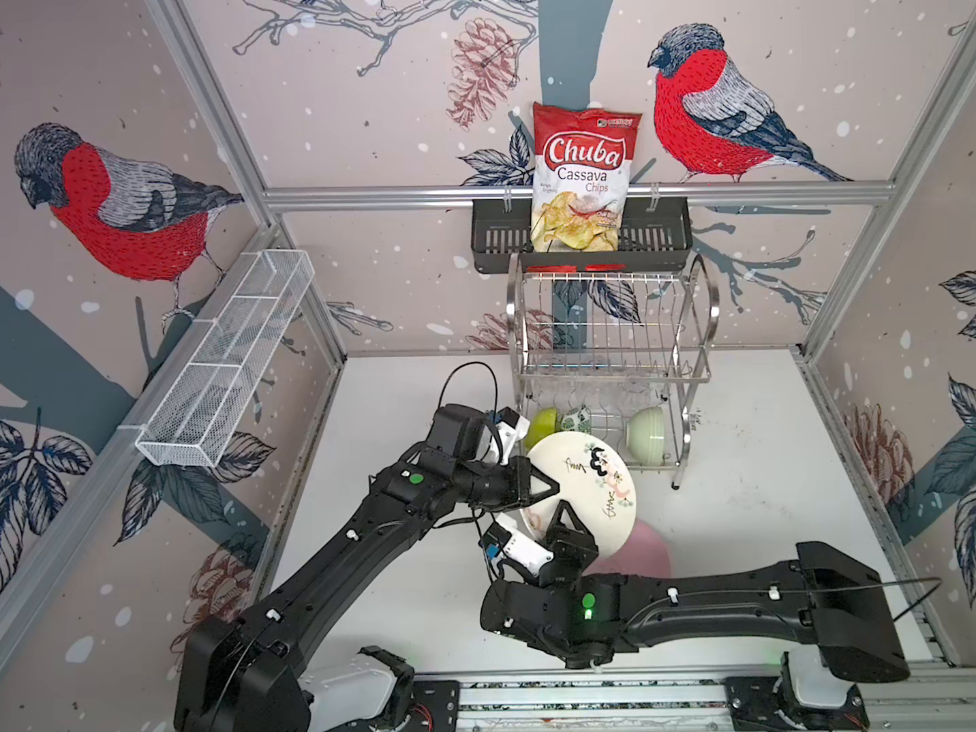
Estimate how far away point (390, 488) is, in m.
0.559
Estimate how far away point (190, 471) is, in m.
0.784
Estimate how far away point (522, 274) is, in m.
0.900
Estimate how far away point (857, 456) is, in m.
1.088
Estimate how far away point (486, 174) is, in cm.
95.3
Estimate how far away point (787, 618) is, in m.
0.433
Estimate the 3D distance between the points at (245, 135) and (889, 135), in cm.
114.7
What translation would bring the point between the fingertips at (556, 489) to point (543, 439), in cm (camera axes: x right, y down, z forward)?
-2.0, -7.5, -0.1
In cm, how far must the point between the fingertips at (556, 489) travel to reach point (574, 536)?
10.8
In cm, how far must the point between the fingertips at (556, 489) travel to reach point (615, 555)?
12.9
